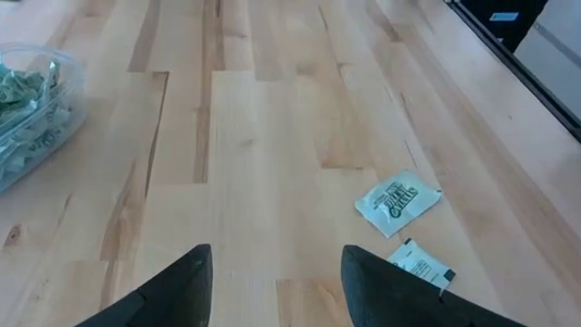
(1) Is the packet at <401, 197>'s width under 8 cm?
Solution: yes
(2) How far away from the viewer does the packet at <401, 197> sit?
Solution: 26 cm
